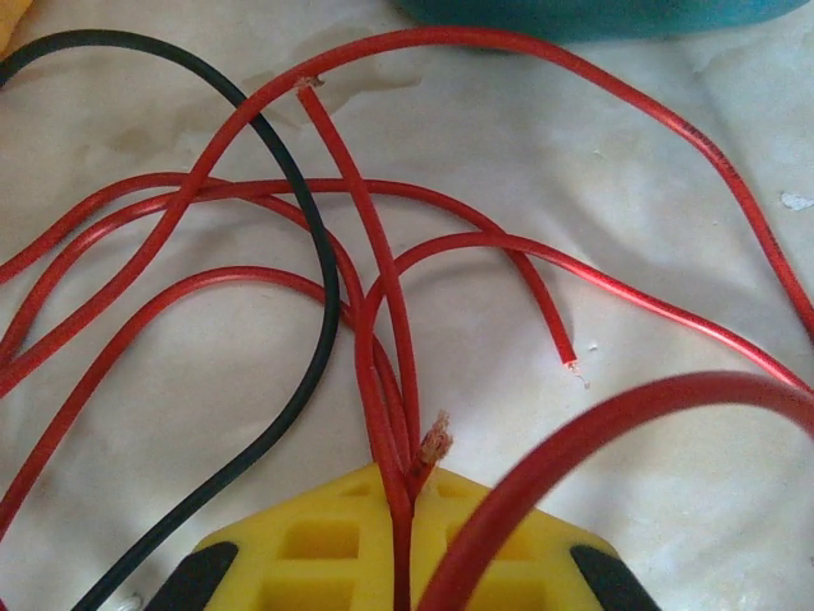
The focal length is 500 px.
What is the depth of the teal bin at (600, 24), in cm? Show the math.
Actual size: about 9.6 cm
Edge pixels: (419, 21), (762, 21)
Size in pixels = 762 - 419 = 343 px
Distance = focal length * actual size / size in pixels = 500 * 9.6 / 343 = 14.0 cm
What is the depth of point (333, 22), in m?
0.138
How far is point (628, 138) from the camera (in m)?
0.132
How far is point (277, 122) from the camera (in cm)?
12.6
